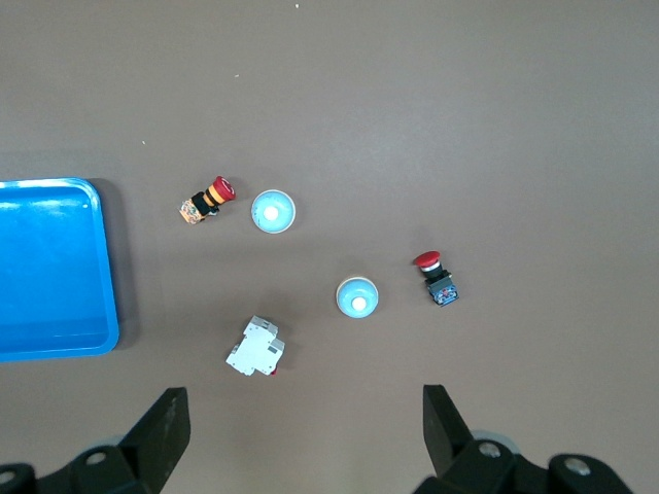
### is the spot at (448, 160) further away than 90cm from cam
nope

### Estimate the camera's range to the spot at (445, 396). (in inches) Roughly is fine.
5in

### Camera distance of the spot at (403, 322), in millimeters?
626mm

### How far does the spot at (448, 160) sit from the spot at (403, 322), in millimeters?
258mm

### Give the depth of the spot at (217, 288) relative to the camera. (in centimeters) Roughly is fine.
61cm

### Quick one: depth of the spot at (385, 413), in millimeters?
648mm

